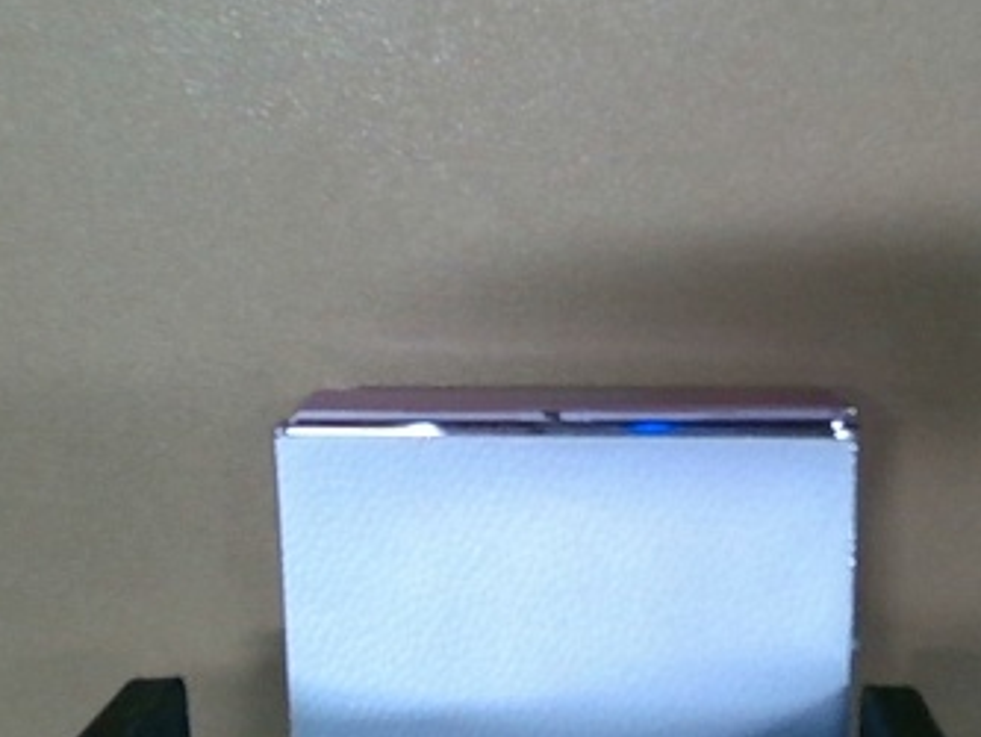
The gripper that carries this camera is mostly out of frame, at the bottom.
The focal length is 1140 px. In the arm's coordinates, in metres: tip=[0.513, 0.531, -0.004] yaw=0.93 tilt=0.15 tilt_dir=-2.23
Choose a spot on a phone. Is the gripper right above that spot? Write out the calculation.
Phone: at (570, 694)
Where the gripper would land: (536, 714)
Error right in the image: about 0.009 m
Error up in the image: about 0.012 m
Image right, in the arm's axes = (cos(yaw), sin(yaw)) = (cos(0.93), sin(0.93)) = (0.598, 0.802)
Image up, in the arm's axes = (-sin(yaw), cos(yaw)) = (-0.802, 0.598)
Move = error right * image right + error up * image up = 0.009 * (0.598, 0.802) + 0.012 * (-0.802, 0.598) = (-0.004, 0.014) m
Target = tip + move = (0.513, 0.531) + (-0.004, 0.014) = (0.509, 0.545) m
Distance to move = sqrt((-0.004)^2 + 0.014^2) = 0.015 m
Lined up (within 0.02 m)? 0.015 < 0.02, so yes
